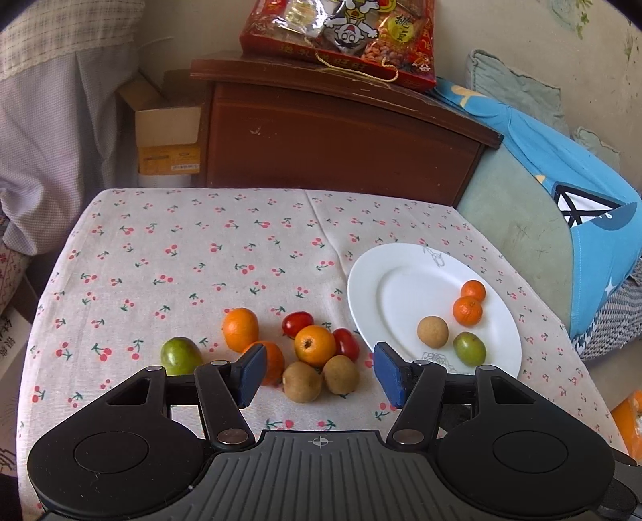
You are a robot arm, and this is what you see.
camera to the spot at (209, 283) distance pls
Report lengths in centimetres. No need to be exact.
25 cm
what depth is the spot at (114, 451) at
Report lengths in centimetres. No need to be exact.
5 cm
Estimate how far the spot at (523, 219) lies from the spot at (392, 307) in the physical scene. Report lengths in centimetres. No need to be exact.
29 cm
